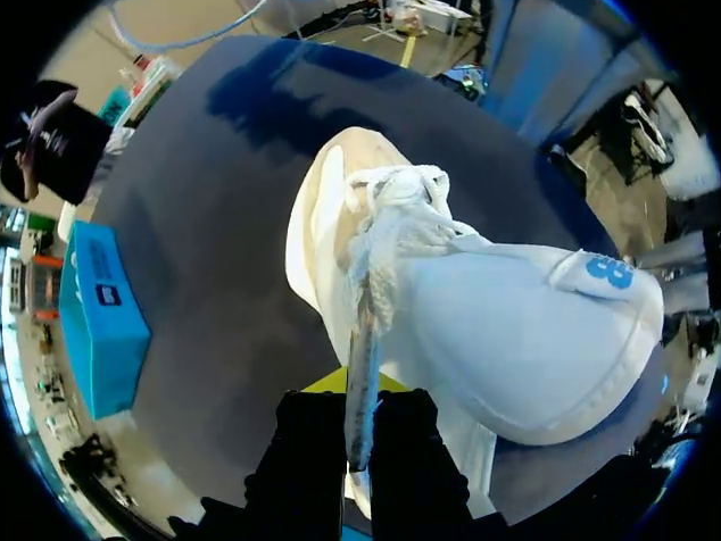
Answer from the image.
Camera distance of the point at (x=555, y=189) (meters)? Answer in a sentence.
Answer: The picture puts the point at (x=555, y=189) at a depth of 0.238 meters.
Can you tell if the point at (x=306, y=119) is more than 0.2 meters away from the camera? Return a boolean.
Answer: True
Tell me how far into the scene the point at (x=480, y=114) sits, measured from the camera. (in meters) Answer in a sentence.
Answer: The point at (x=480, y=114) is at a depth of 0.263 meters.
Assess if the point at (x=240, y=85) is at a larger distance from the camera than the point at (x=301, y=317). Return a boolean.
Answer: True
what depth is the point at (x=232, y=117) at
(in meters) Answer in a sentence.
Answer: The distance between the lens and the point at (x=232, y=117) is 0.327 meters.
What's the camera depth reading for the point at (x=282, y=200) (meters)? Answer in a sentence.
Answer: In this image, the depth of the point at (x=282, y=200) is roughly 0.290 meters.
